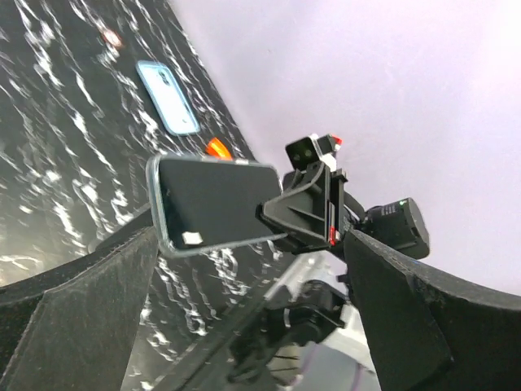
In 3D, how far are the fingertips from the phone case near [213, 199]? 107 millimetres.
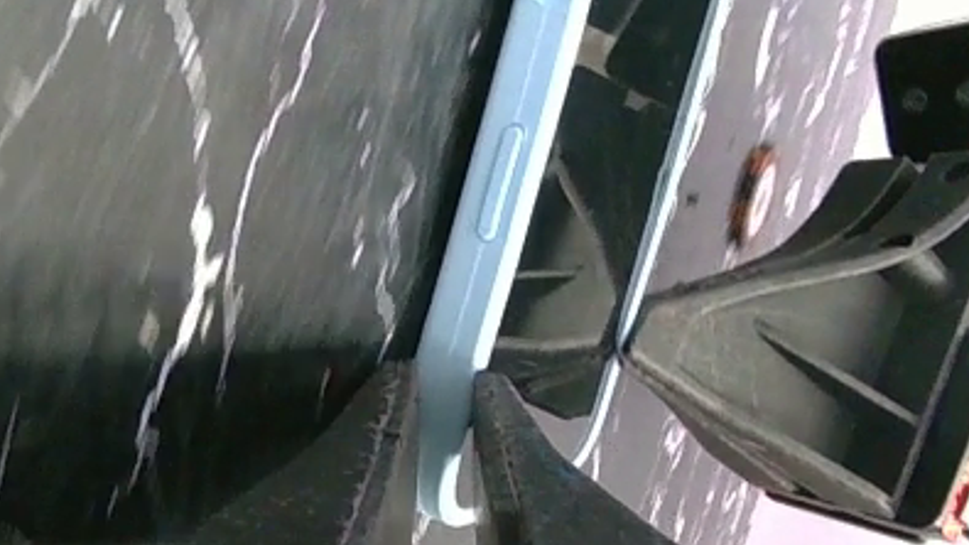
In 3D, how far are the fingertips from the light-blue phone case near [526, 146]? 40 millimetres.
